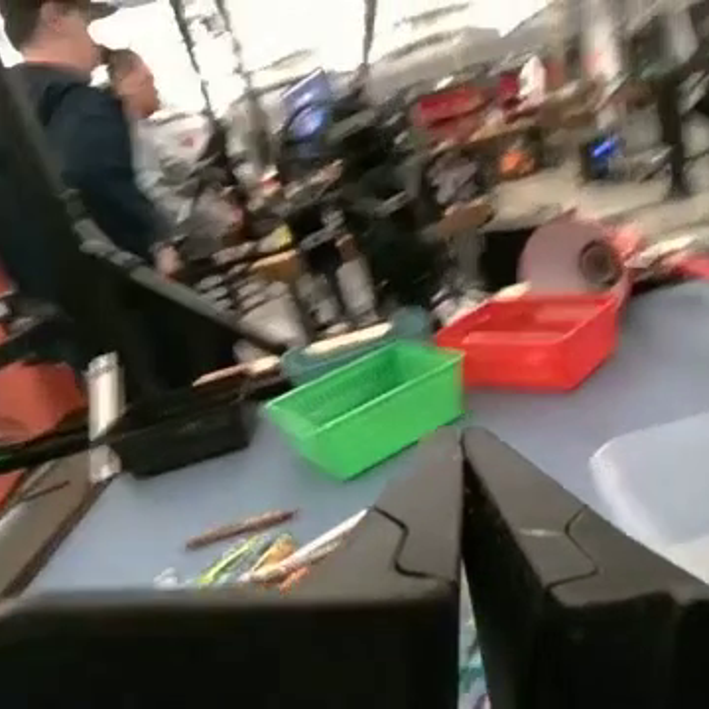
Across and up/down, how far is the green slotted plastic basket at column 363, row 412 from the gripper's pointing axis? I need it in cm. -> 4.6 cm left, 17.7 cm down
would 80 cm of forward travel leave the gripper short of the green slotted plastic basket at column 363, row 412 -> No
